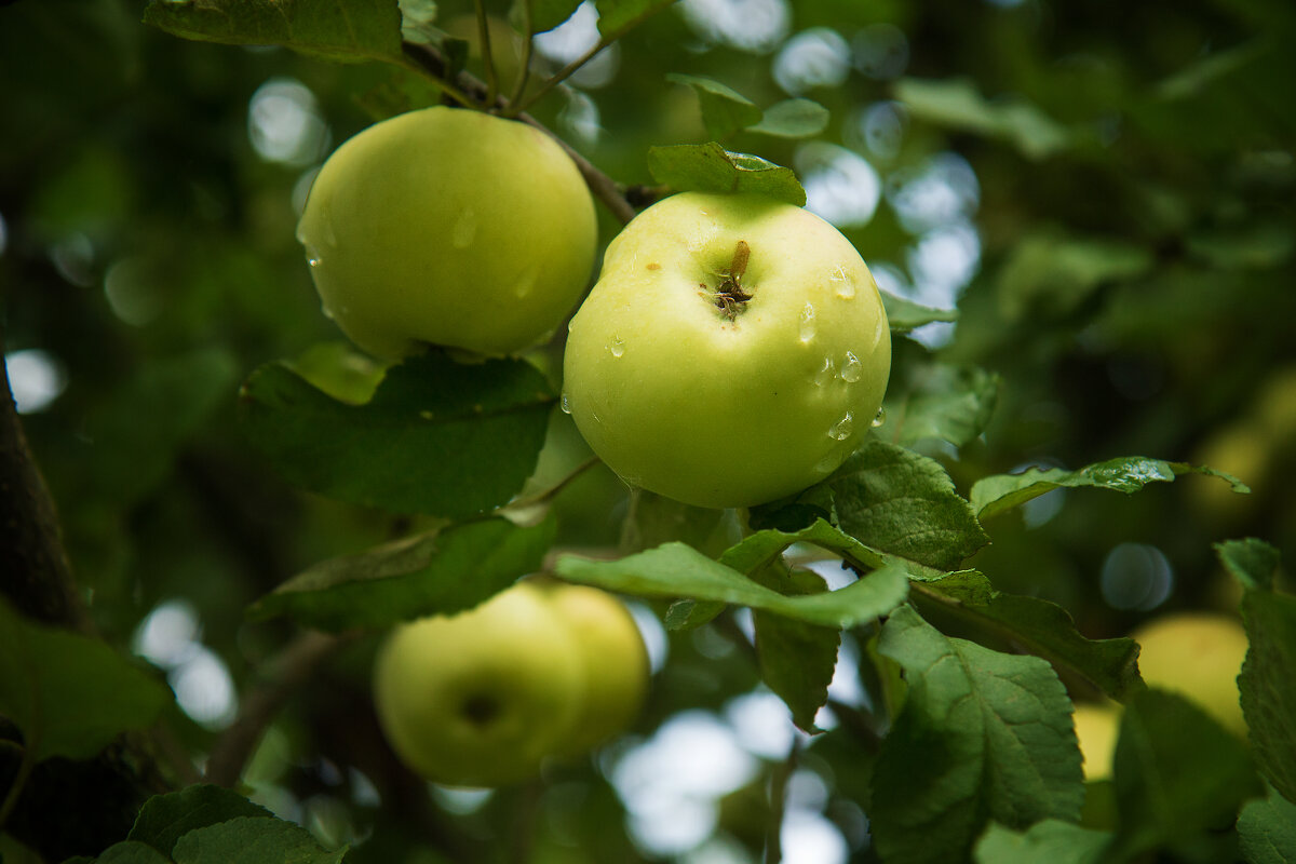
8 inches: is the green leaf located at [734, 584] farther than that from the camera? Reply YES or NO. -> YES
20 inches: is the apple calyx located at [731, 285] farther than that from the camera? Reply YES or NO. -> NO
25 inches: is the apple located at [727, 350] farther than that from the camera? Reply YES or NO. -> NO
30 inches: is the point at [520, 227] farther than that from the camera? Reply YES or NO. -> NO
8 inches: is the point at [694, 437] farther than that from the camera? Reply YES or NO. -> YES
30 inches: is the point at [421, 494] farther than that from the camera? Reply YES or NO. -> NO
